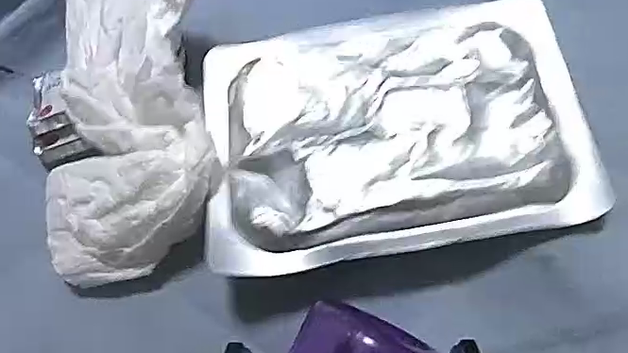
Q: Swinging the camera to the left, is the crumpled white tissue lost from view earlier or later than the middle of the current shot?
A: Later.
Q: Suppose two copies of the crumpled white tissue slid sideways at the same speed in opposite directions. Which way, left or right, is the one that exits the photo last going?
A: Right.
